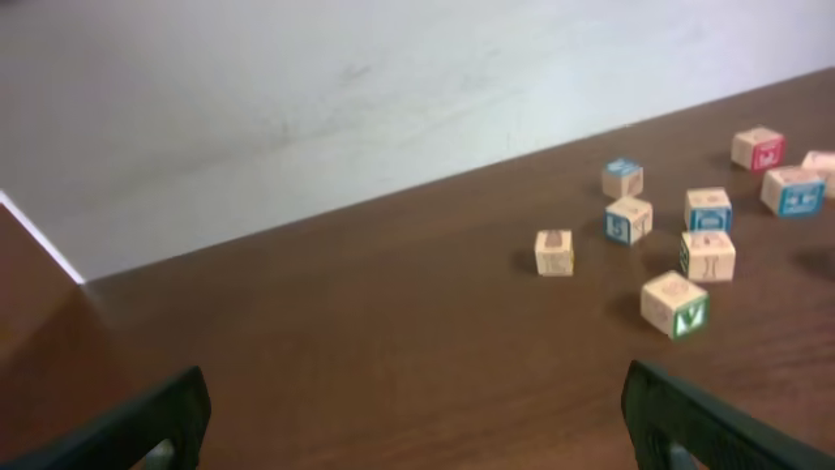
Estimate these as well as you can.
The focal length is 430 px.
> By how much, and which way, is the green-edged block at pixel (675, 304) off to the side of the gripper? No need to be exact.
Right by 0.18 metres.
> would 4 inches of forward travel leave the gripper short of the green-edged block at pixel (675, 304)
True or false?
True.
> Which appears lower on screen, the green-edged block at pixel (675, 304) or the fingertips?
The fingertips.
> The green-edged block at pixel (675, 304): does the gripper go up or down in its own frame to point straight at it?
Down.
